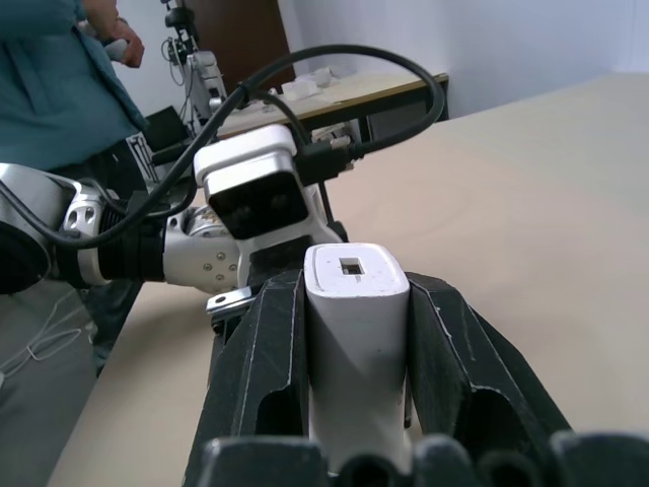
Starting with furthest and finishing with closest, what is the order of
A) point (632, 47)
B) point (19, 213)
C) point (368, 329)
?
point (632, 47) > point (19, 213) > point (368, 329)

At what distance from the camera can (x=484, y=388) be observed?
6.0cm

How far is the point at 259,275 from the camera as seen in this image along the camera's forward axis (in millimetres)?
205

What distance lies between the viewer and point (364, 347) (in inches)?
3.29

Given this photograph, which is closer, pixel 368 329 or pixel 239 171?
pixel 368 329

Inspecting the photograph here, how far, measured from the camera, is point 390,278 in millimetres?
87

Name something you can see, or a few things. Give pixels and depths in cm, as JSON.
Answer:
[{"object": "white charger", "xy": [355, 335], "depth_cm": 8.3}]

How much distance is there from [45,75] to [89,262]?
0.830 meters

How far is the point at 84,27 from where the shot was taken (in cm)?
91.0

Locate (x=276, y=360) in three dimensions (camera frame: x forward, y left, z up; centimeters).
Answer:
(6.2, 0.7, -1.8)

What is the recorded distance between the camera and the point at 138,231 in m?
0.277

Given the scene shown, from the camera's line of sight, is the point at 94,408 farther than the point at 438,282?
Yes

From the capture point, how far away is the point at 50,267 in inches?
10.43

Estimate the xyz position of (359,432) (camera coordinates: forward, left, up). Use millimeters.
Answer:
(91, -9, -43)

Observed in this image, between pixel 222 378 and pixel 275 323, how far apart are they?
0.013 meters

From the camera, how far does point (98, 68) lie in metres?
0.947

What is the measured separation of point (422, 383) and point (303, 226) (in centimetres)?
13.3

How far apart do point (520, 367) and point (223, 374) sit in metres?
0.047
